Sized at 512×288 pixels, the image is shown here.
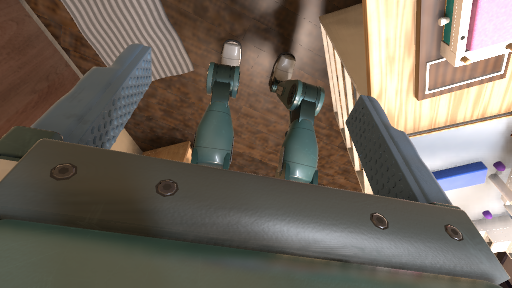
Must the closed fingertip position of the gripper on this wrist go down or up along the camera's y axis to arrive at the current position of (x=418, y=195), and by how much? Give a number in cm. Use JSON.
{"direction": "down", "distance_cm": 4.9}

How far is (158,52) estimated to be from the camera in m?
1.297

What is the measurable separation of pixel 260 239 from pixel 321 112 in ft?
4.974

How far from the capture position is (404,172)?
0.350 ft

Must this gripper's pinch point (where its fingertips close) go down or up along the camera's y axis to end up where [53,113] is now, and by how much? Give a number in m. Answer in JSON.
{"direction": "down", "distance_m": 0.021}

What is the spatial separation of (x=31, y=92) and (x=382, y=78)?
4.249 ft

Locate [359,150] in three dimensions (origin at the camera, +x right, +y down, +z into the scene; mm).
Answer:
(53, 3, 141)

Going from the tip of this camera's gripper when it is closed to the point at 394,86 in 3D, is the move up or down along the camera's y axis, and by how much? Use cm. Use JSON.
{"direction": "up", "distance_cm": 8.3}

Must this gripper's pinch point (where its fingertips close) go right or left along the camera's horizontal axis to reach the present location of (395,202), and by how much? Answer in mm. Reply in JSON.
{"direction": "right", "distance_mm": 36}

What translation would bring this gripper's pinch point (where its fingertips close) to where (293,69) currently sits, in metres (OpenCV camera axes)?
(0.181, -0.330, 1.187)

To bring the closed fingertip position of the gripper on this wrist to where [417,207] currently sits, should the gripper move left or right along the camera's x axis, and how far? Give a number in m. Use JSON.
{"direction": "right", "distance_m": 0.042}

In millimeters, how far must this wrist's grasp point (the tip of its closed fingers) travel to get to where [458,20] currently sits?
413

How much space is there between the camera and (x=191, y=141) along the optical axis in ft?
5.445

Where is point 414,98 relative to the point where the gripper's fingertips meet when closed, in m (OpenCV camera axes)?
(0.320, -0.062, 0.410)

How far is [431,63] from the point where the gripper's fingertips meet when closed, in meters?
0.467

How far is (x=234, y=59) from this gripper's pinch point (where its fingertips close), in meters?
1.167

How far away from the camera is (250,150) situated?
67.04 inches

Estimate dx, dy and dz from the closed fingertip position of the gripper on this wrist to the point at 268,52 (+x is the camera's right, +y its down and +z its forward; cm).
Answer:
(5.8, -40.0, 114.9)

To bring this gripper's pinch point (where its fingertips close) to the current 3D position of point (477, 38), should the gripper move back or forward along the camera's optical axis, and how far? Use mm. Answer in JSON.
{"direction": "forward", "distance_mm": 252}

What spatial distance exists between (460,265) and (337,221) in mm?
29
